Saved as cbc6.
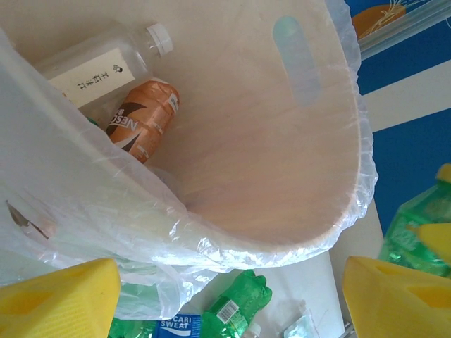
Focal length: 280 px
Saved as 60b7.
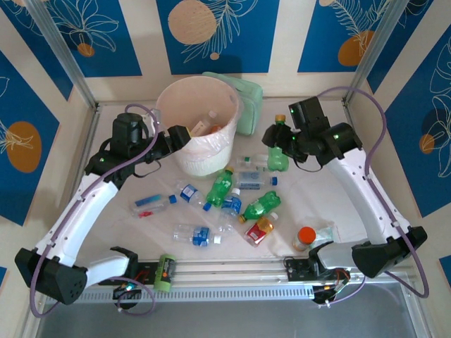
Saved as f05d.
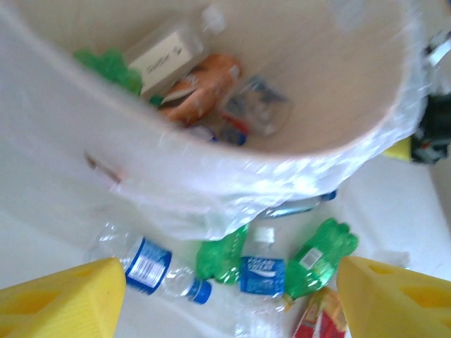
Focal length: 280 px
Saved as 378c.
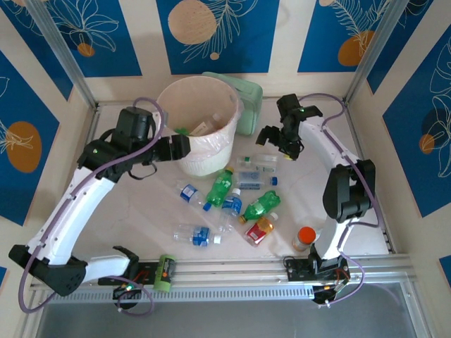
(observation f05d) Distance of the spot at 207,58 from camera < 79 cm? yes
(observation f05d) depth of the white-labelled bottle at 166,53 approx. 30.7 cm
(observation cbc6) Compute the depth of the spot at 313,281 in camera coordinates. approx. 65.6 cm
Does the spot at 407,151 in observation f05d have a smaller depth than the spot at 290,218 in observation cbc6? no
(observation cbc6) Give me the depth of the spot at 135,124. approx. 29.0 cm
